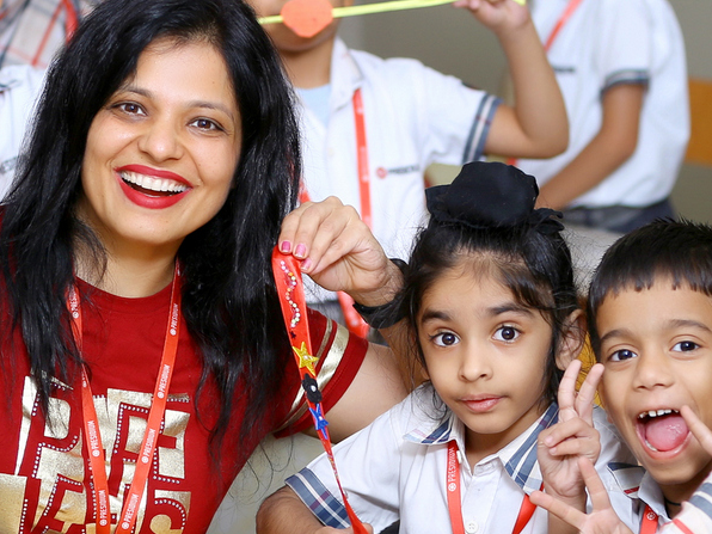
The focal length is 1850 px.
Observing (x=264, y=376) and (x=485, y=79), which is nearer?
(x=264, y=376)

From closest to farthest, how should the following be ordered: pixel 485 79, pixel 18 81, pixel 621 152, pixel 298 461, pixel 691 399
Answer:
pixel 691 399 < pixel 298 461 < pixel 18 81 < pixel 621 152 < pixel 485 79

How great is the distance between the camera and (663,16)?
4330 mm

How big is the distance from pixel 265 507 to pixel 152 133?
50 centimetres

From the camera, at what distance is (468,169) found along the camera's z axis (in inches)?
97.3

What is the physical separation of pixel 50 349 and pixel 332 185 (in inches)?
49.3

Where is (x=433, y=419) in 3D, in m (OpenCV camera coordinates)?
(0.10, 0.20, 2.45)

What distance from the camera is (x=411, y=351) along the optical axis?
8.60 ft

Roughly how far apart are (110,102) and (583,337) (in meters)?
0.71

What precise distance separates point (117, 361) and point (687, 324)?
28.6 inches

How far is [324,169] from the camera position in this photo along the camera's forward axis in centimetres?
352

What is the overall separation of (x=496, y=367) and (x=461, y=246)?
0.17m

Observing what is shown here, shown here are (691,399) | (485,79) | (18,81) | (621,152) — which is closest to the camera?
(691,399)

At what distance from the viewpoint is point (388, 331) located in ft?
8.84

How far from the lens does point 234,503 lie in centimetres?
271

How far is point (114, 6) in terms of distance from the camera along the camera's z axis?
240cm

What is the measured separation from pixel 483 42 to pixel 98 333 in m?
5.40

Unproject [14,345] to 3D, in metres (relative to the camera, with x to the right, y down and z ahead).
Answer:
(-0.43, 0.10, 2.38)

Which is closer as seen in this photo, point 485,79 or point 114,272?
point 114,272

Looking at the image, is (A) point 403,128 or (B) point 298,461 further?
(A) point 403,128

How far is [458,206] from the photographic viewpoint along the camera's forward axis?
242cm

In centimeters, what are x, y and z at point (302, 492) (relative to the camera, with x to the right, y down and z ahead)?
(-7, 29, 241)

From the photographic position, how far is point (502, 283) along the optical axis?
2379 mm
